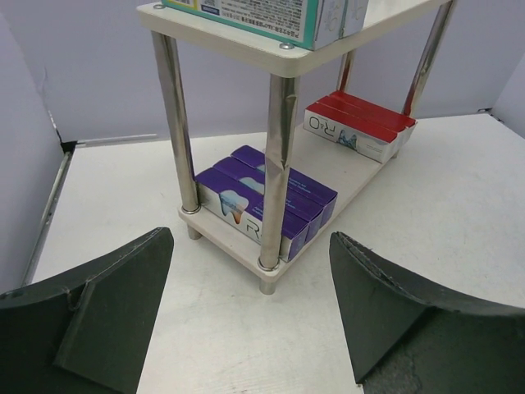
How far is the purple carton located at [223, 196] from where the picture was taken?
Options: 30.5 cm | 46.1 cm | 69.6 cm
46.1 cm
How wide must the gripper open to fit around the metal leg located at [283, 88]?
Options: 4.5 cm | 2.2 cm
2.2 cm
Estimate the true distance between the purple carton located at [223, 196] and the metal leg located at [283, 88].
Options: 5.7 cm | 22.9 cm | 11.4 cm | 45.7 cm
22.9 cm
